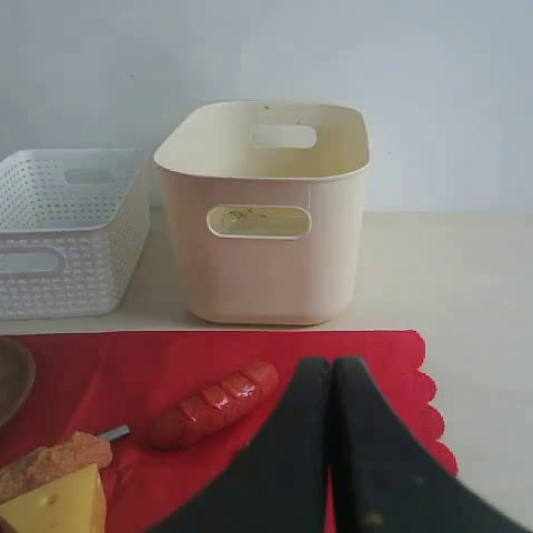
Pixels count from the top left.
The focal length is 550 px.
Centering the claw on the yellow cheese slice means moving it 0.133 meters to the left and 0.151 meters down.
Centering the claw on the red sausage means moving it 0.072 meters to the left and 0.150 meters down.
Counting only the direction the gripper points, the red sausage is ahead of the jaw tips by 0.197 meters.
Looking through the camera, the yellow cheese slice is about 0.284 meters away.
